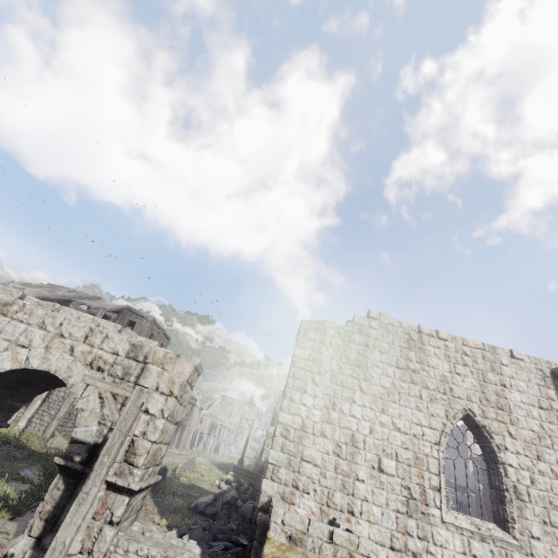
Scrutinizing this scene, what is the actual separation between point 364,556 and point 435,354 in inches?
282

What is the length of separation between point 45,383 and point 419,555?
12.7 m

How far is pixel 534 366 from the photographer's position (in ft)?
34.8

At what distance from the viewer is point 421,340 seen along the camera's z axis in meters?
10.8

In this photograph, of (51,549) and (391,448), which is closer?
(51,549)

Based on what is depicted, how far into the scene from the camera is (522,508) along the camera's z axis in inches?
323

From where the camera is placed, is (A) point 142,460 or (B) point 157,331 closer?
(A) point 142,460

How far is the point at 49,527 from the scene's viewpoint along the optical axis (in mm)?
6680

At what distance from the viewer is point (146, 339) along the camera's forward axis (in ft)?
30.7

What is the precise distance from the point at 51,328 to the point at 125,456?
4749 mm

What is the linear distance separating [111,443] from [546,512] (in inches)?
477

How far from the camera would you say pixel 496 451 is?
8977 millimetres

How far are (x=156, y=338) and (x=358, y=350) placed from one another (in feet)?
58.8

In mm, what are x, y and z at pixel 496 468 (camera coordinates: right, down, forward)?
(6895, 6011, 8844)

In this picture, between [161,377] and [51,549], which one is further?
[161,377]

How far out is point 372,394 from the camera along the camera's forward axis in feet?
31.5

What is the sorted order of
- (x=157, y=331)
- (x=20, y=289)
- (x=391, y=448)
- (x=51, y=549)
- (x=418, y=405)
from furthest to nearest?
(x=157, y=331)
(x=20, y=289)
(x=418, y=405)
(x=391, y=448)
(x=51, y=549)

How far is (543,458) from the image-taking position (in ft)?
29.3

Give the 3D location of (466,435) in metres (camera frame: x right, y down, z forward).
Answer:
(24.82, 20.77, 37.03)

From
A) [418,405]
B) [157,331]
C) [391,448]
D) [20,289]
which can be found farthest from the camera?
[157,331]

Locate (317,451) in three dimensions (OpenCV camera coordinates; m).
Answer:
(1.19, 5.29, 8.57)

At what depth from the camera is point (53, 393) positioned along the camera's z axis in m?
17.9

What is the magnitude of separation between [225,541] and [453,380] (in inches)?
377
